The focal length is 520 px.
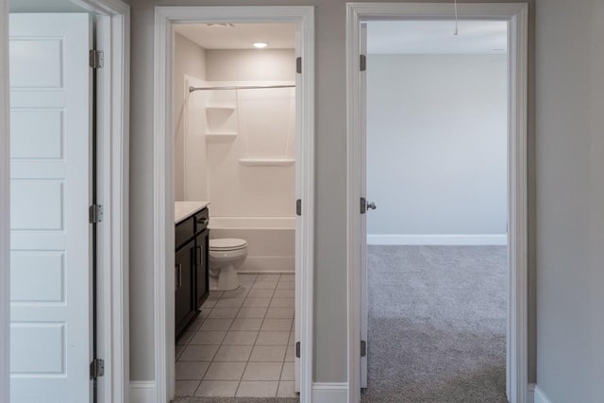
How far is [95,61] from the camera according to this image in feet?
7.84

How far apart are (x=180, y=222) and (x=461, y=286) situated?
112 inches

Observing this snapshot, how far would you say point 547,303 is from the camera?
7.84ft

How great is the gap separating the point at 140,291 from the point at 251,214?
3193mm

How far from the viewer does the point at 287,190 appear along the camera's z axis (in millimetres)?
5723

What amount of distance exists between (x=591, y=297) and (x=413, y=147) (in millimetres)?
4965

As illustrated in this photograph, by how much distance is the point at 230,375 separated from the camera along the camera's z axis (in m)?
2.97

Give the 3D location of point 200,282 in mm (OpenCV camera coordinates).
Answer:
(-768, 614, 3926)

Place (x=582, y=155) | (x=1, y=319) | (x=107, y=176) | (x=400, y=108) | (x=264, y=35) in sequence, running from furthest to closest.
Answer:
(x=400, y=108)
(x=264, y=35)
(x=107, y=176)
(x=582, y=155)
(x=1, y=319)

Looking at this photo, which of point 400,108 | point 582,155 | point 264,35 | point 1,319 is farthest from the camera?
point 400,108

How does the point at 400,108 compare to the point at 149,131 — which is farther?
the point at 400,108

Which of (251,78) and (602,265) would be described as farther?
(251,78)

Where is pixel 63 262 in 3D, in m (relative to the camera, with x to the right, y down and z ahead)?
(-1.10, 0.28, 2.39)

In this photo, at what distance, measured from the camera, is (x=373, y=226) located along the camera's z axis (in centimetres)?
695

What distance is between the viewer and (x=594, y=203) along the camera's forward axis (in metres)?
1.95

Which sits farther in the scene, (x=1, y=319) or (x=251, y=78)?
(x=251, y=78)

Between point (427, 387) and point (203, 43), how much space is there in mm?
4026

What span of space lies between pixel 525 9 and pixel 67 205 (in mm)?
2324

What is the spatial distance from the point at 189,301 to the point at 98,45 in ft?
6.15

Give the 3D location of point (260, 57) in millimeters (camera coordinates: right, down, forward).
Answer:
(-444, -1562, 5613)

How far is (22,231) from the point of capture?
2369mm

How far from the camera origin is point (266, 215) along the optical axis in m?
5.73

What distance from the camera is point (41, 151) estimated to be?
2.36 meters
